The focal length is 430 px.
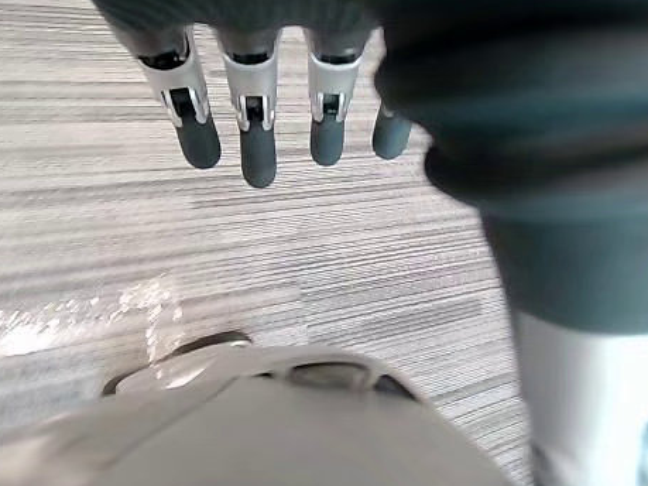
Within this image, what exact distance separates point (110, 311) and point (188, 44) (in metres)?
0.45

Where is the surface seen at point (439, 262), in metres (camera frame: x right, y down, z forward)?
(0.180, 0.029, 0.690)

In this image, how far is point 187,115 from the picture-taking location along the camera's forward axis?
0.445ft

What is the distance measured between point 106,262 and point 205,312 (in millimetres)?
132

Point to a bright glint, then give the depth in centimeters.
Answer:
(75, 322), 46.3 centimeters

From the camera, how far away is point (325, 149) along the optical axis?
16.0 cm

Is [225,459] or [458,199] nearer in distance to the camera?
[458,199]

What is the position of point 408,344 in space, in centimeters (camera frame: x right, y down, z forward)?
(12.2, 14.6, 63.7)

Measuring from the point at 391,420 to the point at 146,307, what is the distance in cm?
41.5

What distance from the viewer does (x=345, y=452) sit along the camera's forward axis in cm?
13.7

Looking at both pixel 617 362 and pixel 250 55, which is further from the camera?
pixel 250 55

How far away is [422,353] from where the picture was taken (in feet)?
2.12

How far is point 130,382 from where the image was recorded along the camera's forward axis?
0.47m

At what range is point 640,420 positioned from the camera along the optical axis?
7.4 cm

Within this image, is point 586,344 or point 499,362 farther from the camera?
point 499,362

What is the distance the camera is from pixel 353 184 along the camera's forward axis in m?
0.65

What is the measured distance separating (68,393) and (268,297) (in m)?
0.25

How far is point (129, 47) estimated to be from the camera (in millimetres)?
94
